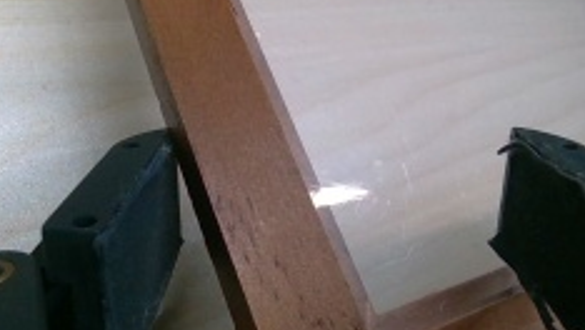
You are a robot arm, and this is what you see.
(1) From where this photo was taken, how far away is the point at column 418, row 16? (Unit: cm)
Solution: 19.3 centimetres from the camera.
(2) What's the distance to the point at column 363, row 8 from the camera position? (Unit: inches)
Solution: The camera is 7.2 inches from the point at column 363, row 8.
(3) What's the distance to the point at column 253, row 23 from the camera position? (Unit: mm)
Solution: Estimated at 159 millimetres.
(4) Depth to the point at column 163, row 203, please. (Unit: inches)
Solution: It's 3.4 inches away.
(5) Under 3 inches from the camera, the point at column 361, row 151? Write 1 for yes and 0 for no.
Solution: 0
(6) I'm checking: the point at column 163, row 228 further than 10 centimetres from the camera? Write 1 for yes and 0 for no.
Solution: 0
